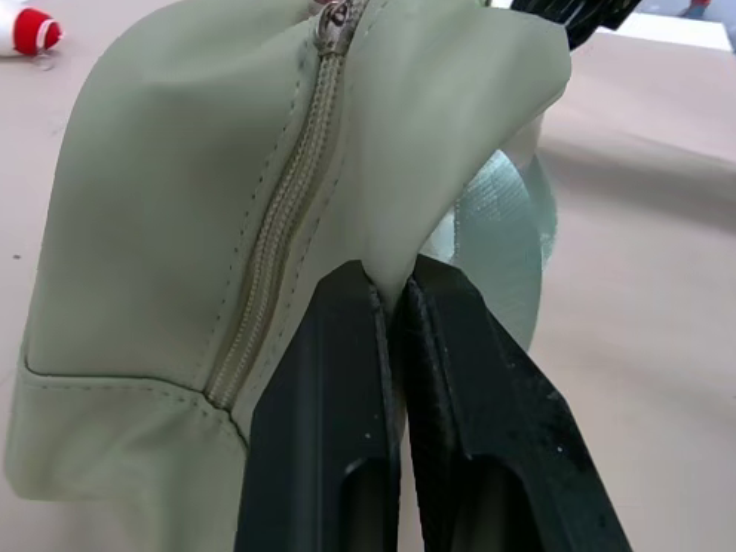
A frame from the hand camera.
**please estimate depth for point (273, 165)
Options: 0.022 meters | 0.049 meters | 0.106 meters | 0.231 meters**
0.106 meters

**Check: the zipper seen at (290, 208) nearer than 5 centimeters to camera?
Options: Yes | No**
No

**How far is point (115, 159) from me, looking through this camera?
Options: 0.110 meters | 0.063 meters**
0.110 meters

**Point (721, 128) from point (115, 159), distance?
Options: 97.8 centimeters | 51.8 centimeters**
51.8 centimeters

